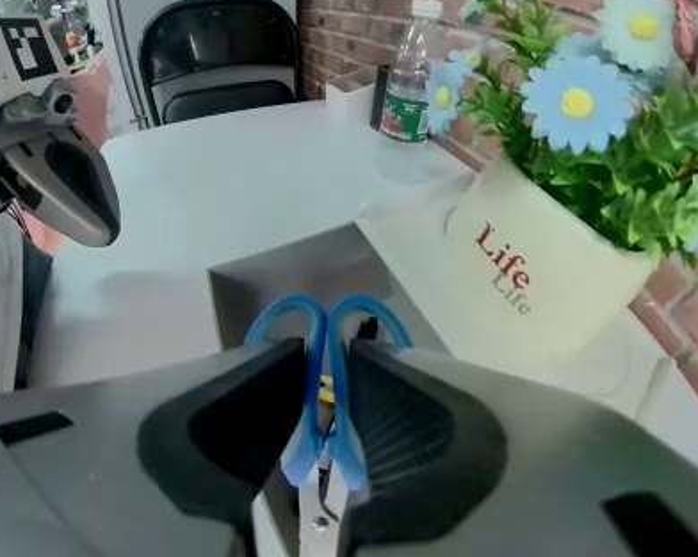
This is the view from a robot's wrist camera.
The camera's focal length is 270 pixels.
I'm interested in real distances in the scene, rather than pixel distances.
how far point 109,66 from point 173,193
56.9 centimeters
Find the distance between point 453,351 and point 248,111.
57.5 centimeters
Find which of point 248,111 and point 317,61 lies farther from the camera.
Point 317,61
